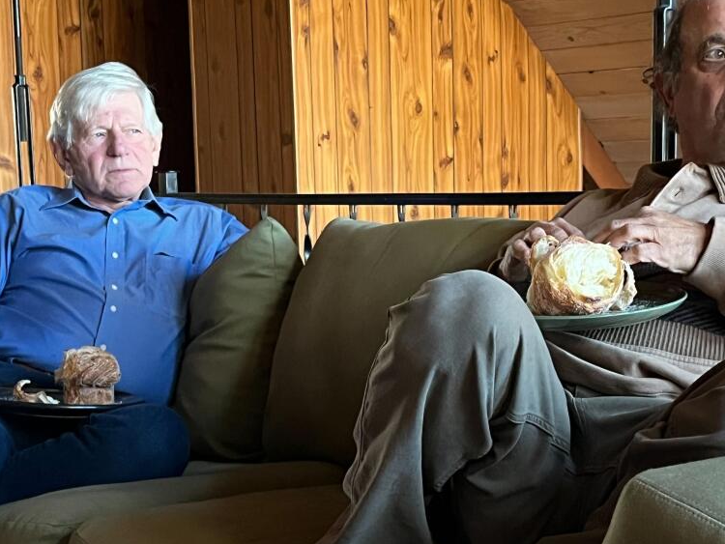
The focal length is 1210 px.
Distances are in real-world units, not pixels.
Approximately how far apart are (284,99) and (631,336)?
3049 millimetres

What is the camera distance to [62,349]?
2289 millimetres

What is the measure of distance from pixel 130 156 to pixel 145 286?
0.90ft

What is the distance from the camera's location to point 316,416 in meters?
2.10

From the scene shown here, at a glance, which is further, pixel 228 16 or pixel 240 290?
pixel 228 16

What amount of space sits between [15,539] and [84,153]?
0.90m

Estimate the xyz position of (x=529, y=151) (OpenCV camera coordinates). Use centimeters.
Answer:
(75, -55, 547)

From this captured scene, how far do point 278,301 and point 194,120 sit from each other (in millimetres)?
2763

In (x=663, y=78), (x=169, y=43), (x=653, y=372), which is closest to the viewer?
(x=653, y=372)

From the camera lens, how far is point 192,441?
2.26m

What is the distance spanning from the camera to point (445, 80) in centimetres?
510

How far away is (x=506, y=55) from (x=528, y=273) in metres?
3.65

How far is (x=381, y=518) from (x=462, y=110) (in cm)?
400

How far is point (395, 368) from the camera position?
1.34m

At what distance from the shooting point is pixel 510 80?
5.31m

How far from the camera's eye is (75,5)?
5636mm

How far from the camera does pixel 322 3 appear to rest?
455cm

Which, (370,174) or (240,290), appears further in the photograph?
(370,174)

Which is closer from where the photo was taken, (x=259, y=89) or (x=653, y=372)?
(x=653, y=372)

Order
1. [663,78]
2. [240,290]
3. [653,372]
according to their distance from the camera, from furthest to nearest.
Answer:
[240,290], [663,78], [653,372]

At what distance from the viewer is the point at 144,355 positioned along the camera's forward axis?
7.49ft

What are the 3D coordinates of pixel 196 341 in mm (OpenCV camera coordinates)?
(-311, 131, 2292)

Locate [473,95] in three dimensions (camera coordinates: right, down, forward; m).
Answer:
(0.47, -0.76, 5.21)
